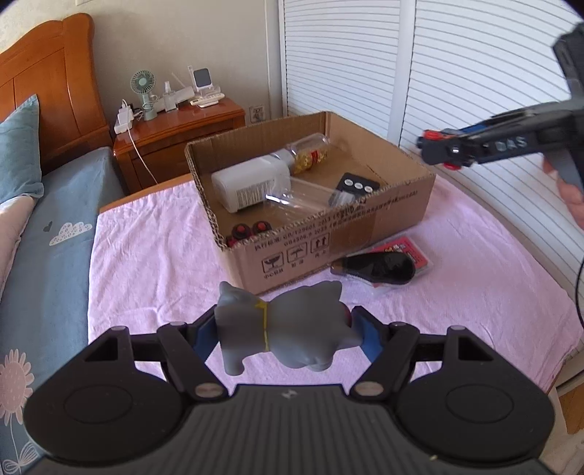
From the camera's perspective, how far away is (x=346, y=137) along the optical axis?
41.9cm

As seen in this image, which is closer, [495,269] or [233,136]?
[495,269]

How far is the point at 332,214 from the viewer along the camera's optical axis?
0.774 ft

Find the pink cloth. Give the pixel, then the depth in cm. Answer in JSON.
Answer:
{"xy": [153, 263], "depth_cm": 30.4}

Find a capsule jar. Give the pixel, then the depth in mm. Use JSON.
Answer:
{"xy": [310, 154], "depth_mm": 375}

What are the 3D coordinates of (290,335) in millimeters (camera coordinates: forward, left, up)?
(122, -1, -42)

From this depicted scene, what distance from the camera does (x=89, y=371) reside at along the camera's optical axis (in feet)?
0.18

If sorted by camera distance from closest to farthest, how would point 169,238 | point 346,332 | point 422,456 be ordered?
1. point 422,456
2. point 346,332
3. point 169,238

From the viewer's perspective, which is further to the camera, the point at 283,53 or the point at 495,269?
the point at 283,53

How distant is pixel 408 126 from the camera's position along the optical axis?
0.64 meters

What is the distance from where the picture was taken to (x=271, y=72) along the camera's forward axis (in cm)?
116.4

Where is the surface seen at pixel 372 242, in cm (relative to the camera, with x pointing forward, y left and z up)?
(29.8, -9.5, 0.4)

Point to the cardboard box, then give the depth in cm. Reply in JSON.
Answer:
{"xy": [383, 219], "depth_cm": 27.8}

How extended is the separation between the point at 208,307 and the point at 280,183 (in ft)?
0.55

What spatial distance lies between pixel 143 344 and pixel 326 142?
0.38m

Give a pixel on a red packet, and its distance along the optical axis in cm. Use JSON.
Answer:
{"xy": [412, 252], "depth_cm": 28.7}

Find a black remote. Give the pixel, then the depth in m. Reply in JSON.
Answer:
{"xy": [356, 185], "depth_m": 0.345}

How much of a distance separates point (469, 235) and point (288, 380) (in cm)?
30.0

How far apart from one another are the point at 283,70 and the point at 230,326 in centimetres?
136.3

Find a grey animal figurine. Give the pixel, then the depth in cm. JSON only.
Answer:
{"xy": [303, 322], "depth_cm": 12.5}

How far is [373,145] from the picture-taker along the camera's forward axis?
0.36 meters

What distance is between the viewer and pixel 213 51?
3.207 ft

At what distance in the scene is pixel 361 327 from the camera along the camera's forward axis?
0.400 ft
